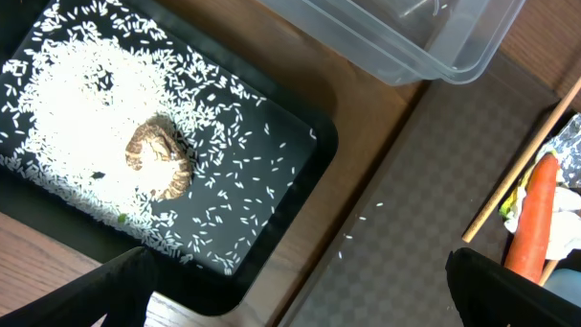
If a perception system reported the orange carrot's side relative to the gripper in the camera view without error, which side would it report, left or right? Format: JSON
Answer:
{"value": "right"}
Which side of the image, left or right, is farther from the orange carrot? Format: JSON
Answer:
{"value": "left"}
